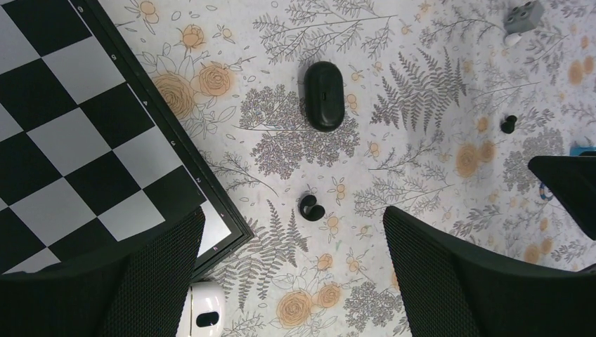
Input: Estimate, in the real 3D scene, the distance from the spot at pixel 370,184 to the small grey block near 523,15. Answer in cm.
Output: 31.1
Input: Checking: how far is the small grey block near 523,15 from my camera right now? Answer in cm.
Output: 39.2
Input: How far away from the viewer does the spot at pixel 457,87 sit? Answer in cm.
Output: 38.4
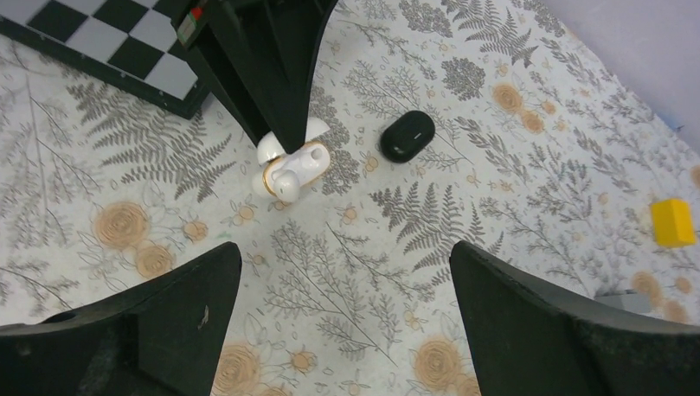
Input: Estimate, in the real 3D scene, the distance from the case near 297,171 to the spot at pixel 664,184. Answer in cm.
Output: 48.7
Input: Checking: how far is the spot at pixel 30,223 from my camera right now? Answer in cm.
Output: 28.4
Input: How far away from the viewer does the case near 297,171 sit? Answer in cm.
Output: 23.4
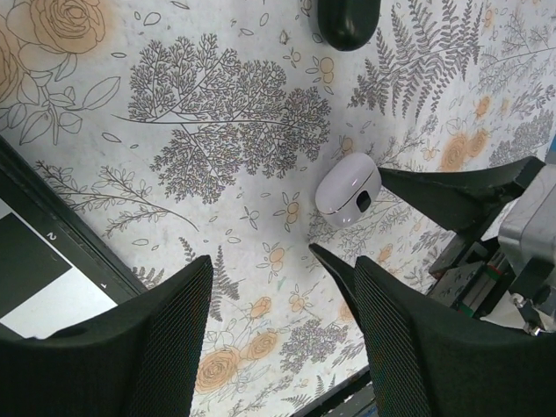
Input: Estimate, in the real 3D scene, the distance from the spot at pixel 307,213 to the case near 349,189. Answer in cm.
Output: 3.7
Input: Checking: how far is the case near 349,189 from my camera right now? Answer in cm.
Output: 25.8
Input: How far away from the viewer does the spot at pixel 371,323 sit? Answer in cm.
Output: 12.0
